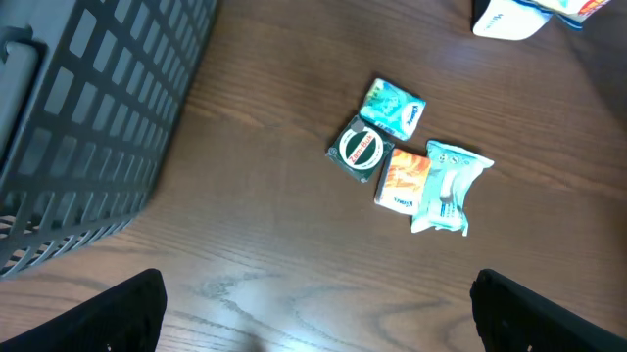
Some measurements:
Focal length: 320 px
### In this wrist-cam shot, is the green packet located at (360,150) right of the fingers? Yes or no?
yes

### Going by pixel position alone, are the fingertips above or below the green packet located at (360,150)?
below

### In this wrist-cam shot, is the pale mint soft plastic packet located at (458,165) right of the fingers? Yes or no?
yes

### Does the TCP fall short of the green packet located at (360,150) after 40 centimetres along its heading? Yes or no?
no

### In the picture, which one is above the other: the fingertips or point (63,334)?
the fingertips

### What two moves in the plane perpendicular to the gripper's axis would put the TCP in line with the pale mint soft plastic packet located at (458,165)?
right: 17.9 centimetres, down: 9.2 centimetres

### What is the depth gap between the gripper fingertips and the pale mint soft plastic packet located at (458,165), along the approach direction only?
29.4 centimetres

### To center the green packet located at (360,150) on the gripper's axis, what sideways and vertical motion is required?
right: 5.6 centimetres, down: 7.5 centimetres

